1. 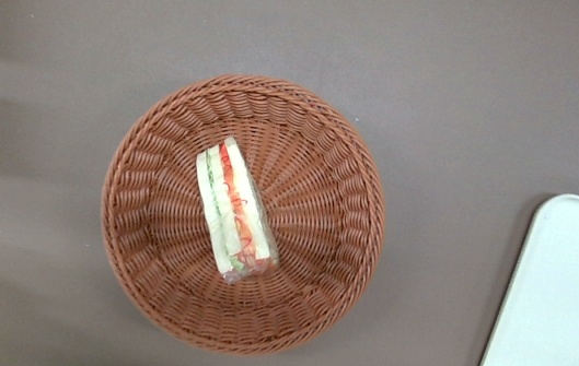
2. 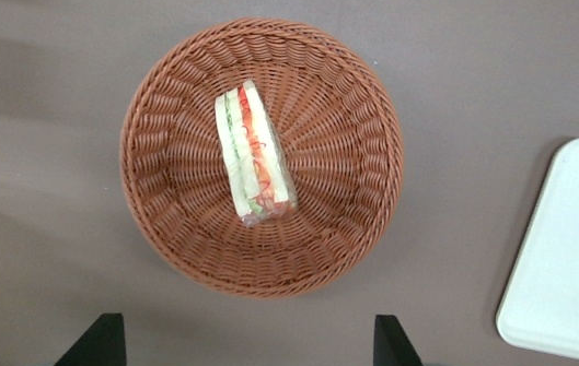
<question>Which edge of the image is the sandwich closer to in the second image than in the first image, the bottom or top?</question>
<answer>top</answer>
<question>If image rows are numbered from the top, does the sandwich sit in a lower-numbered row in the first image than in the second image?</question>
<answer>no</answer>
